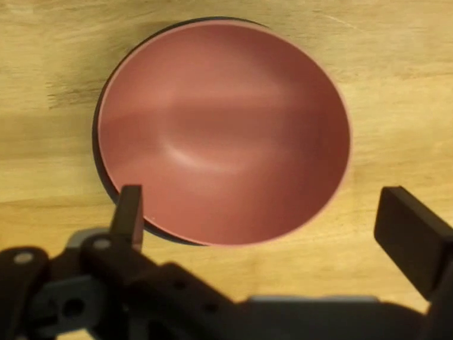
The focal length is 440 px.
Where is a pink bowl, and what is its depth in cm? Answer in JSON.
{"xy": [224, 131], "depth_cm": 37.0}
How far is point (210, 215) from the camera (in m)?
0.349
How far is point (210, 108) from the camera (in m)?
0.363
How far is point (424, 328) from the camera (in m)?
0.077
